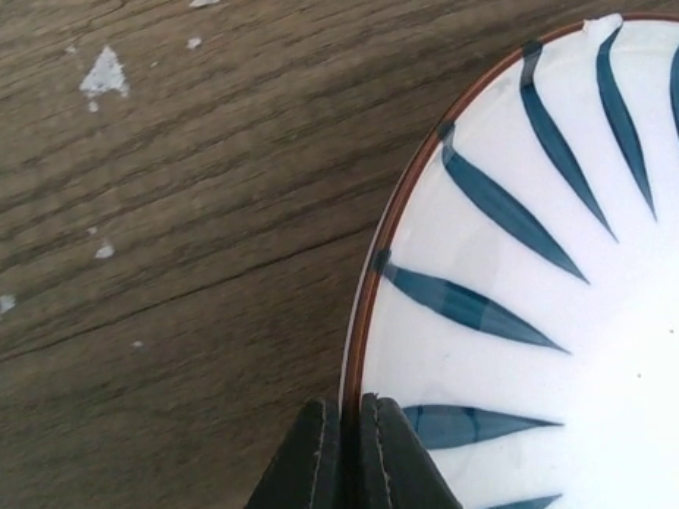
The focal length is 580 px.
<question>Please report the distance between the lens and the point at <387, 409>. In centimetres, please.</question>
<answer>around 8.8 centimeters</answer>
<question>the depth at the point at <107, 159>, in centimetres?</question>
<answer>around 18.2 centimeters</answer>
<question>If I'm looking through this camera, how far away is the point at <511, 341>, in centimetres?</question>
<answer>around 11.6 centimeters</answer>
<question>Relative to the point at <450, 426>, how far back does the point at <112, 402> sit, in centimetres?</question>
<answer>around 6.3 centimeters</answer>
